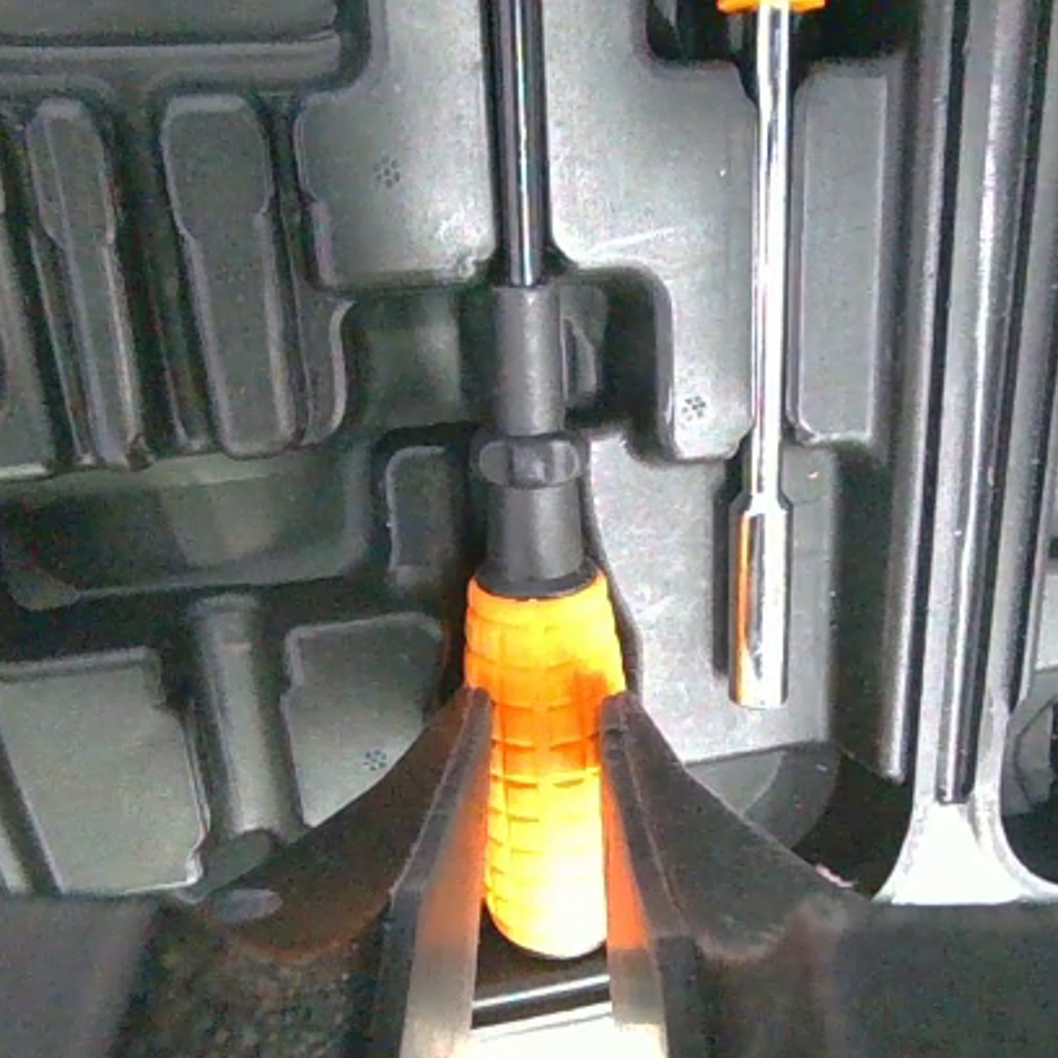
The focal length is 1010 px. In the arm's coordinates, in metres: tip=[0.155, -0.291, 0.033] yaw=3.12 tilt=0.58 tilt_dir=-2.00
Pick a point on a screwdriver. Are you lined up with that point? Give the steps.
Screwdriver: at (545, 654)
Going straight down, the gripper lands at: (540, 715)
Error right in the image: about -0.001 m
Error up in the image: about 0.013 m
Image right, in the arm's axes = (cos(yaw), sin(yaw)) = (cos(3.12), sin(3.12)) = (-1.000, 0.022)
Image up, in the arm's axes = (-sin(yaw), cos(yaw)) = (-0.022, -1.000)
Move = error right * image right + error up * image up = -0.001 * (-1.000, 0.022) + 0.013 * (-0.022, -1.000) = (0.001, -0.013) m
Goal = tip + move = (0.155, -0.291) + (0.001, -0.013) = (0.156, -0.304) m
Distance to move = sqrt(0.001^2 + (-0.013)^2) = 0.013 m
Lined up (within 0.02 m)? 0.013 < 0.02, so yes
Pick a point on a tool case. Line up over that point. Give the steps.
Tool case: at (141, 213)
Going straight down, the gripper lands at: (540, 715)
Error right in the image: about -0.048 m
Error up in the image: about 0.070 m
Image right, in the arm's axes = (cos(yaw), sin(yaw)) = (cos(3.12), sin(3.12)) = (-1.000, 0.022)
Image up, in the arm's axes = (-sin(yaw), cos(yaw)) = (-0.022, -1.000)
Move = error right * image right + error up * image up = -0.048 * (-1.000, 0.022) + 0.070 * (-0.022, -1.000) = (0.046, -0.071) m
Goal = tip + move = (0.155, -0.291) + (0.046, -0.071) = (0.201, -0.362) m
Distance to move = sqrt(0.046^2 + (-0.071)^2) = 0.085 m
Lined up before moving (within 0.02 m)? 0.085 >= 0.02, so no
